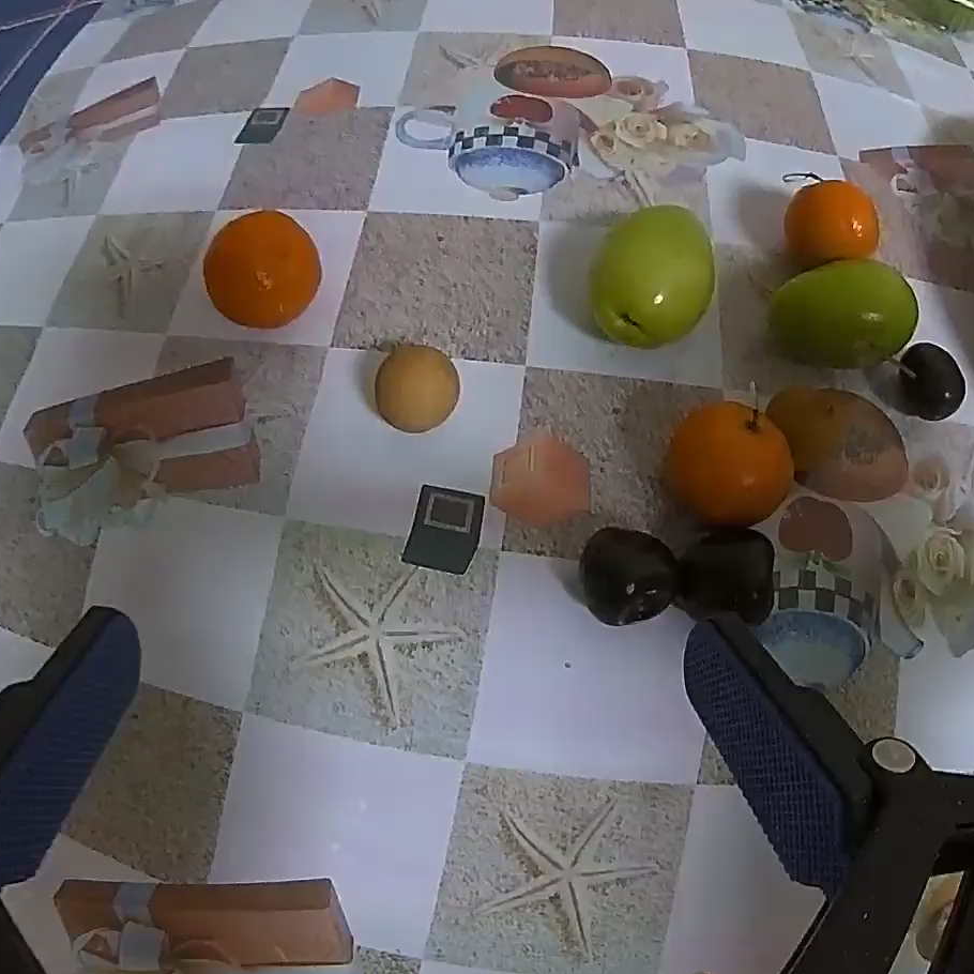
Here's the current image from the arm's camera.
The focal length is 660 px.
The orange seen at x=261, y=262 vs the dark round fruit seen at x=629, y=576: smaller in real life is the dark round fruit.
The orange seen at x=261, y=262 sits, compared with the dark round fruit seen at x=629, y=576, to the left in the photo.
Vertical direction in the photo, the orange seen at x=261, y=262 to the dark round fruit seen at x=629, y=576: down.
